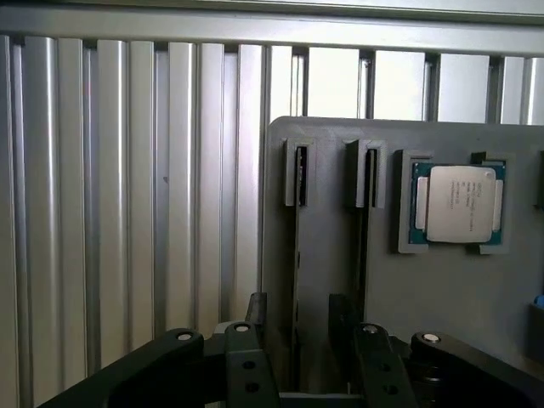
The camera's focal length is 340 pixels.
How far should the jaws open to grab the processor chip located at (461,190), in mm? ~38 mm
